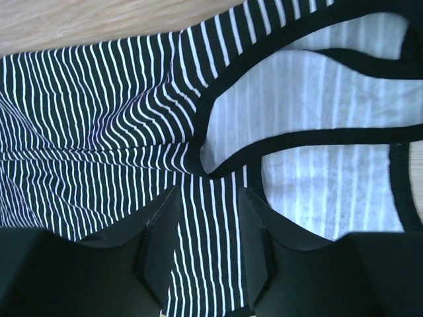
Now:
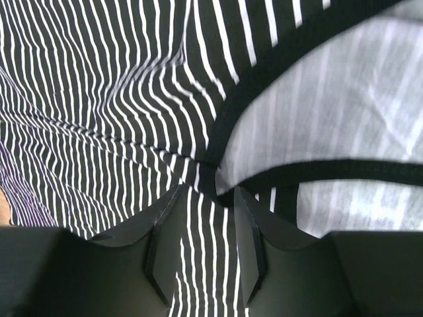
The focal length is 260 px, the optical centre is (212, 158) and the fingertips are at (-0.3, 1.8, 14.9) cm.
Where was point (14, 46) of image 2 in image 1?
[34, 95]
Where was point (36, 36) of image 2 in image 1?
[54, 85]
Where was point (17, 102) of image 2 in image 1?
[30, 140]
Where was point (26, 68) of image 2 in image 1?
[43, 110]
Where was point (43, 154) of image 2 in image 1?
[52, 183]
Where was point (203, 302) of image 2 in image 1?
[203, 290]
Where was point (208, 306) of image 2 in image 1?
[208, 292]
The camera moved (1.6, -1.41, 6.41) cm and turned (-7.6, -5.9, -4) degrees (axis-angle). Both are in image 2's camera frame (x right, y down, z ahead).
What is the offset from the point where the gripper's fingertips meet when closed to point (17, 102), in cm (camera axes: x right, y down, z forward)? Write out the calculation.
Same point in image 1: (30, 140)
Lens distortion: small
Without the rotation = (30, 140) rotated by (7.6, 5.9, 4) degrees = (67, 96)
Shift in x = 67 − 17 = 50 px
Pixels from centre = 67 − 212 = -145 px
Depth = (focal length × move right − pixels from centre × move ahead) ÷ shift = (260 × 1.6 − (-145) × 6.41) ÷ 50 = (416 − (-929.45)) ÷ 50 = 1345.45 ÷ 50 = 26.9 cm
Right of the camera ≈ -20.5 cm
Down from the camera ≈ -5.9 cm
From the fingertips = (right, down, depth) − fingertips = (-20.5, -5.9, 26.9) − (-0.3, 1.8, 14.9) = (-20.2, -7.7, 12.0) cm
Is that point where the fingertips would close? no
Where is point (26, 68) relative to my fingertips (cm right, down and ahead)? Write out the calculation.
Same point in image 1: (43, 110)
Lens distortion: small
Without the rotation = (43, 110) rotated by (7.6, 5.9, 4) degrees = (78, 67)
Shift in x = 78 − 26 = 52 px
Pixels from centre = 78 − 212 = -134 px
Depth = (focal length × move right − pixels from centre × move ahead) ÷ shift = (260 × 1.6 − (-134) × 6.41) ÷ 52 = (416 − (-858.94)) ÷ 52 = 1274.94 ÷ 52 = 24.5 cm
Right of the camera ≈ -17.8 cm
Down from the camera ≈ -8.6 cm
From the fingertips = (right, down, depth) − fingertips = (-17.8, -8.6, 24.5) − (-0.3, 1.8, 14.9) = (-17.5, -10.4, 9.6) cm
Is that point where the fingertips would close? no
